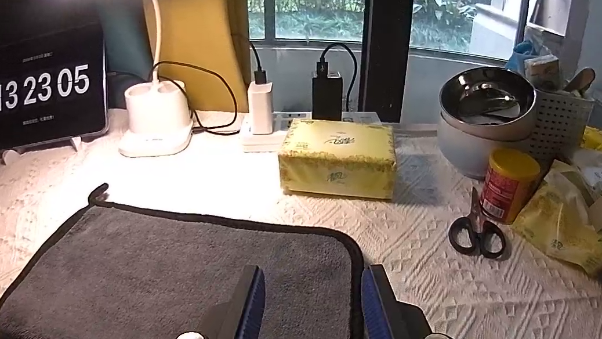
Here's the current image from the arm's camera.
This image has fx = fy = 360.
Q: Turning the camera which way, right or left, would fail to move the lamp toward the centre of the frame?
A: right
Q: Which side of the image, right or left, is nearer to the lamp?
A: left
